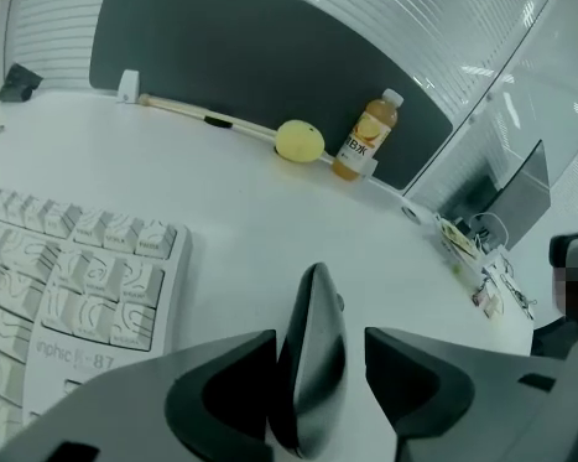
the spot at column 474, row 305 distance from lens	22.5 cm.
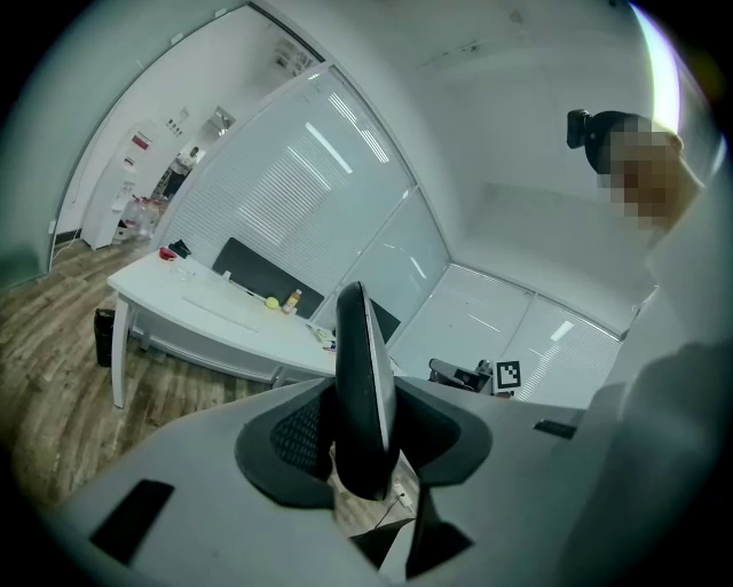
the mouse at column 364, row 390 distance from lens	8.4 cm.
